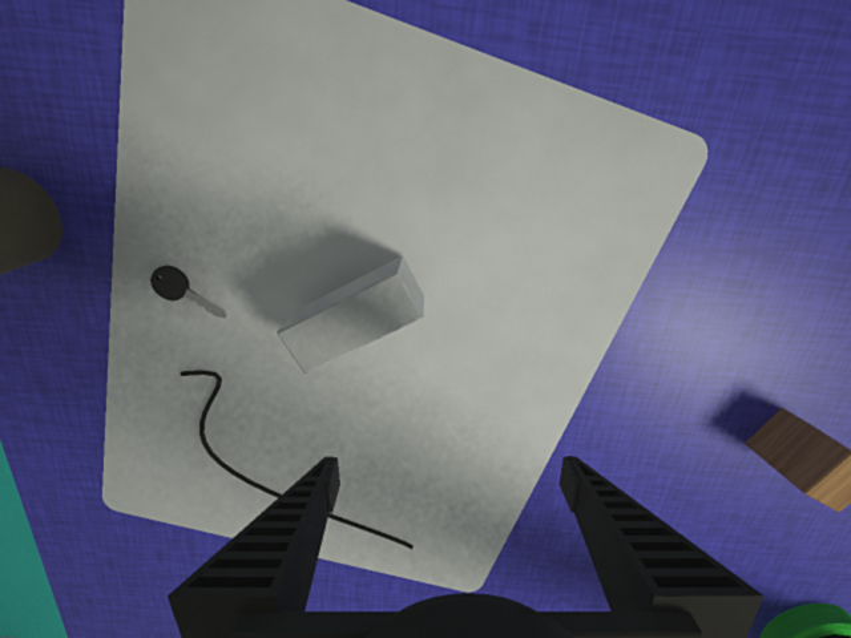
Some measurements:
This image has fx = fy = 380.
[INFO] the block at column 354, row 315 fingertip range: 10 cm
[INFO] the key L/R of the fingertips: left
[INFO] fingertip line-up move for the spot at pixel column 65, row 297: left by 27 cm, up by 4 cm
